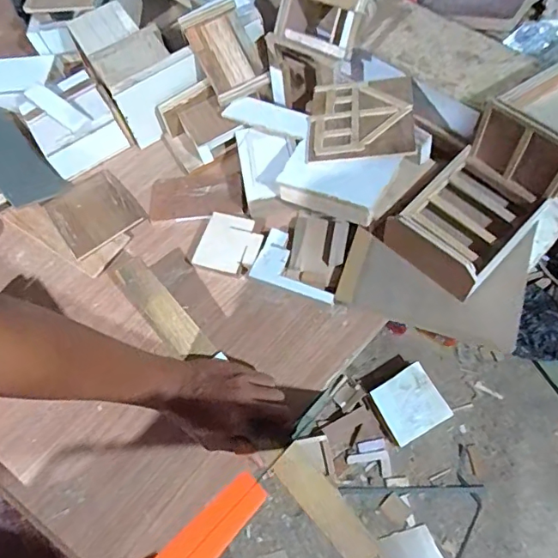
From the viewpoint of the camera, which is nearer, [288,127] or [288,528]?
[288,127]

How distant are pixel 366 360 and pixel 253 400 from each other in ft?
2.74

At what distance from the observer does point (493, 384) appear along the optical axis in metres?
1.29

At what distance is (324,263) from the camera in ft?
2.02

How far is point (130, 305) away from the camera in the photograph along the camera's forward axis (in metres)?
0.64

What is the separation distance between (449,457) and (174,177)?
0.98m

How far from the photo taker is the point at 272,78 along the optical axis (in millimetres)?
660

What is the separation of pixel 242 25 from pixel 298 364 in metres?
0.47

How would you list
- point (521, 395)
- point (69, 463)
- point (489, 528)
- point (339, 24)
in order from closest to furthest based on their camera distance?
1. point (69, 463)
2. point (339, 24)
3. point (489, 528)
4. point (521, 395)

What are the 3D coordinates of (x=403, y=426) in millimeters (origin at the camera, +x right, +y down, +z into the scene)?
(302, 359, 1187)

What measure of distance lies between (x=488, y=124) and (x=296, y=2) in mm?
308

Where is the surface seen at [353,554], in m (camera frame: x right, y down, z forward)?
(0.075, 0.276, 0.489)

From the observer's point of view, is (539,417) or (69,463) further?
(539,417)

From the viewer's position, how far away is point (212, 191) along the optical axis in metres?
0.68

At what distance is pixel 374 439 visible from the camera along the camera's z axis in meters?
1.23

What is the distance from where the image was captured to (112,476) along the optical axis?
1.782 feet

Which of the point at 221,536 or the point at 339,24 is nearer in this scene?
the point at 221,536

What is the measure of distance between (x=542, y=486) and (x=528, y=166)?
950mm

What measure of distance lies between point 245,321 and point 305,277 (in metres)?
0.09

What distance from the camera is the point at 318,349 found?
1.908 ft

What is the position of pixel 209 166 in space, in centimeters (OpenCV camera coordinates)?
(-9.9, -16.1, 70.1)

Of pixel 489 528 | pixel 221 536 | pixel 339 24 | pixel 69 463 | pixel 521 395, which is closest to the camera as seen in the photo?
pixel 221 536

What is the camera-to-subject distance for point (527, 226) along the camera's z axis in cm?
57.3
